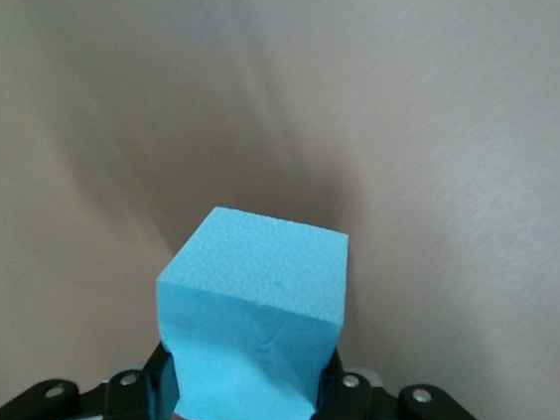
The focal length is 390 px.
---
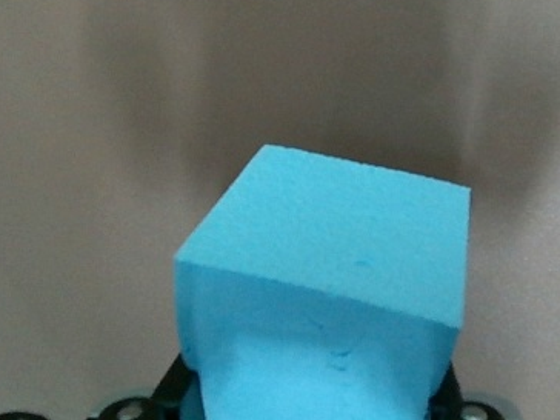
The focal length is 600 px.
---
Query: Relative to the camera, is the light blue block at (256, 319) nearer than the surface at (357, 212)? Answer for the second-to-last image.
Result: yes
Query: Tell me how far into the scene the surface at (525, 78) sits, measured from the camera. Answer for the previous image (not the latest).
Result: 151 mm
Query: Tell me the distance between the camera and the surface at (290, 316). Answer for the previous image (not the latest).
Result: 112 mm
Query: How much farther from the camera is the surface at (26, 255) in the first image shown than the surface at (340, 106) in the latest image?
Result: 55 mm
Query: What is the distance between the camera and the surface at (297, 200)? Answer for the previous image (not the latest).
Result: 184 mm
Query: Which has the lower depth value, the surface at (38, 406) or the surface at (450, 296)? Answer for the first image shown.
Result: the surface at (38, 406)
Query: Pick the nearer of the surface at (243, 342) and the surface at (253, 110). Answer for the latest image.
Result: the surface at (243, 342)
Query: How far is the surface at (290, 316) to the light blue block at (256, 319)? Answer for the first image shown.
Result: 11 mm
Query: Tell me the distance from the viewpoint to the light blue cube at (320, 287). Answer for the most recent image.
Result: 116 mm
